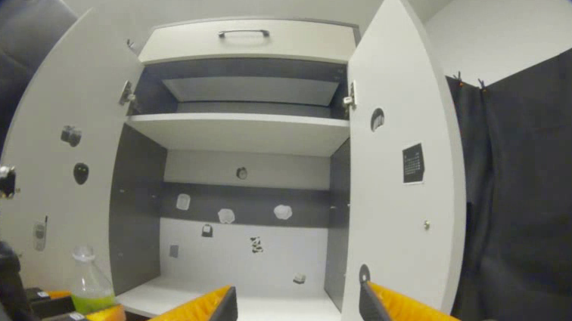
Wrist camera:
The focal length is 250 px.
What's the distance to pixel x=226, y=141 from the camera position? (Unit: cm) Answer in JSON.
Answer: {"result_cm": 61.4}
What's farther from the viewpoint: pixel x=275, y=266 or the open cabinet at pixel x=247, y=133? Answer in JSON.
Answer: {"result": "pixel x=275, y=266"}
Which sits in front relative to the camera, pixel x=414, y=239 or pixel x=430, y=308? Answer in JSON.
Answer: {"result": "pixel x=430, y=308"}
What depth would a depth sensor at the camera report for pixel x=409, y=127? (Unit: cm) Answer in JSON.
Answer: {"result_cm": 24.8}
